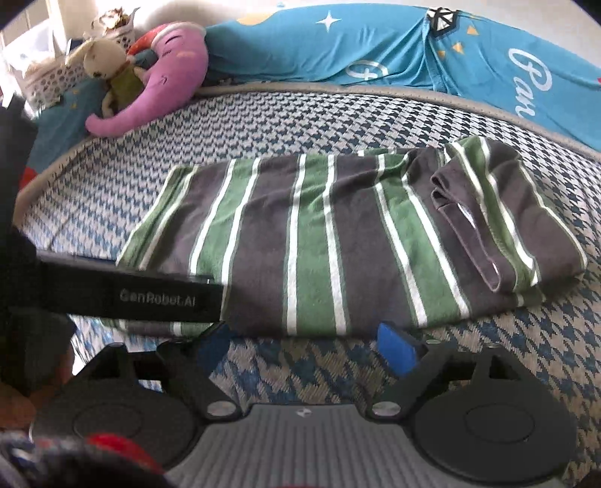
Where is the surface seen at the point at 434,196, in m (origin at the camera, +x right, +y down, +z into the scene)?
(0.101, -0.049, 0.196)

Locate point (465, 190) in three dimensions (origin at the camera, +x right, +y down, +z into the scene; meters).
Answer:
(0.119, -0.051, 0.176)

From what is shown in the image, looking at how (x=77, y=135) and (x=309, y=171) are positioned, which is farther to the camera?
(x=77, y=135)

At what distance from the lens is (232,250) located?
0.209m

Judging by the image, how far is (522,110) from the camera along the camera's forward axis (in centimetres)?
29.7

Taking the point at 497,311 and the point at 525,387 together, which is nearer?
the point at 525,387

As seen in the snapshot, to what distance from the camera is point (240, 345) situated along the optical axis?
0.164m

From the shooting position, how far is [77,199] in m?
0.324

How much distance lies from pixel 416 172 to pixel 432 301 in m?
0.136

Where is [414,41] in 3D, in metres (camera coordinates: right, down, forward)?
(0.181, -0.354, 0.324)

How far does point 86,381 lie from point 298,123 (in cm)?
37.0

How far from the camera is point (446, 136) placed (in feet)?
0.932

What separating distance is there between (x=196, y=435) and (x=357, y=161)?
25.6cm

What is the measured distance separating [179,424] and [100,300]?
65 mm

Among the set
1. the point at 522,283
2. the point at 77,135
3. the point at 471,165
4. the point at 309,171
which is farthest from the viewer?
the point at 77,135

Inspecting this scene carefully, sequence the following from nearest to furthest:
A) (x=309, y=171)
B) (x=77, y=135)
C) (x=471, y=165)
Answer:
1. (x=471, y=165)
2. (x=309, y=171)
3. (x=77, y=135)

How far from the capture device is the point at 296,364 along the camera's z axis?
0.501 feet

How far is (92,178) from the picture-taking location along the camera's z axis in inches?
14.20

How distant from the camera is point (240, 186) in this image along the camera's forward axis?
0.866 feet

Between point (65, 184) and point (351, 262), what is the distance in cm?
50.9

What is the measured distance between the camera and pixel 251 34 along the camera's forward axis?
0.440 meters

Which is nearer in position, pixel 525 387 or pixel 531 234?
pixel 525 387

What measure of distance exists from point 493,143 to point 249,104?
1.276 feet
